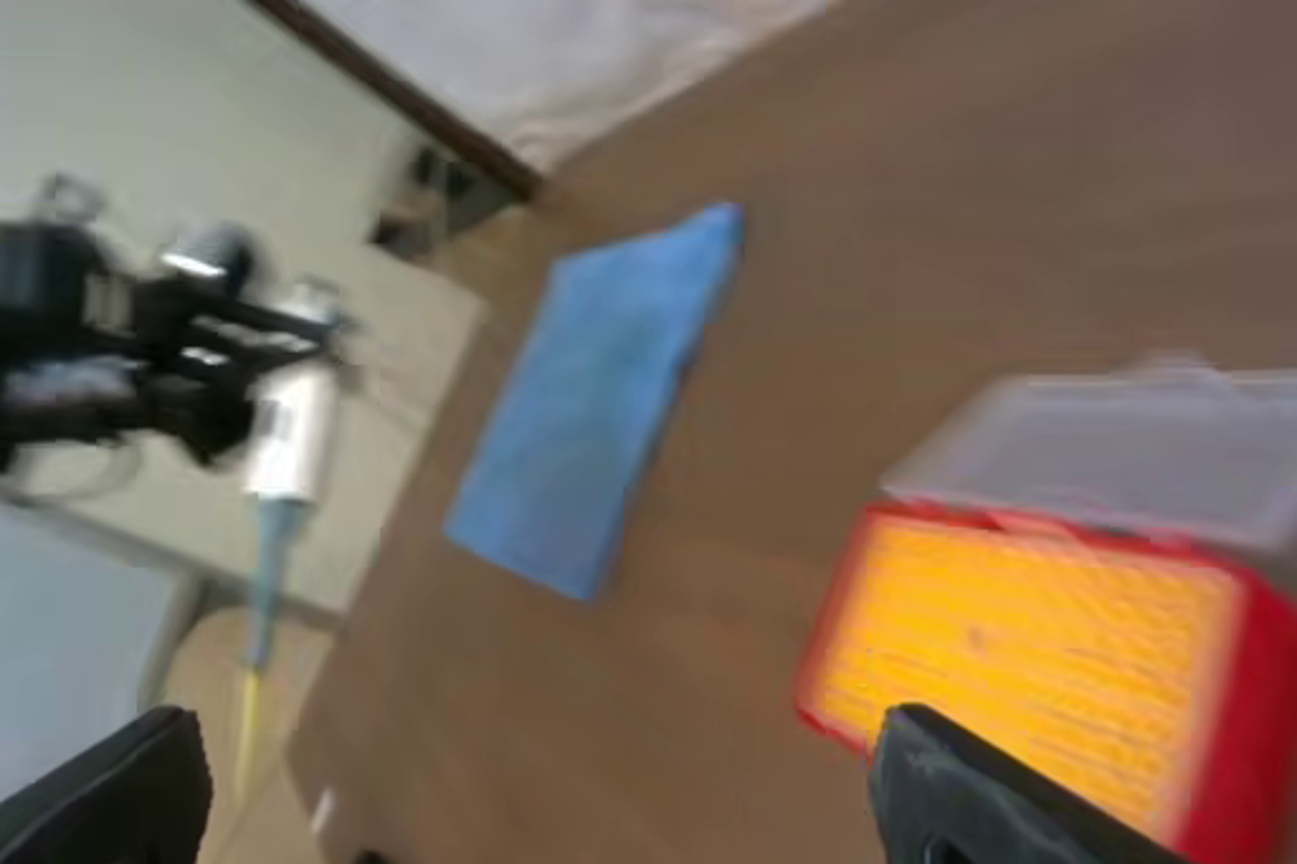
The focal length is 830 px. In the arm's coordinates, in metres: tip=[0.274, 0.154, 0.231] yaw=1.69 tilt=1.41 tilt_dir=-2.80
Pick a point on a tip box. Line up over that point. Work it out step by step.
Tip box: at (1062, 672)
Where the gripper would land: below the image
Error right in the image: about -0.003 m
Error up in the image: about 0.083 m
Image right, in the arm's axes = (cos(yaw), sin(yaw)) = (cos(1.69), sin(1.69)) = (-0.119, 0.993)
Image up, in the arm's axes = (-sin(yaw), cos(yaw)) = (-0.993, -0.119)
Move = error right * image right + error up * image up = -0.003 * (-0.119, 0.993) + 0.083 * (-0.993, -0.119) = (-0.082, -0.013) m
Goal = tip + move = (0.274, 0.154) + (-0.082, -0.013) = (0.192, 0.141) m
Distance to move = sqrt((-0.082)^2 + (-0.013)^2) = 0.083 m
Already lined up (within 0.02 m)? 0.083 >= 0.02, so no
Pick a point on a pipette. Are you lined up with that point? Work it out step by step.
Pipette: at (292, 444)
Where the gripper would land: below the image
Error right in the image: about -0.245 m
Error up in the image: about 0.273 m
Image right, in the arm's axes = (cos(yaw), sin(yaw)) = (cos(1.69), sin(1.69)) = (-0.119, 0.993)
Image up, in the arm's axes = (-sin(yaw), cos(yaw)) = (-0.993, -0.119)
Move = error right * image right + error up * image up = -0.245 * (-0.119, 0.993) + 0.273 * (-0.993, -0.119) = (-0.242, -0.276) m
Goal = tip + move = (0.274, 0.154) + (-0.242, -0.276) = (0.032, -0.122) m
Distance to move = sqrt((-0.242)^2 + (-0.276)^2) = 0.367 m
Lined up (within 0.02 m)? 0.367 >= 0.02, so no
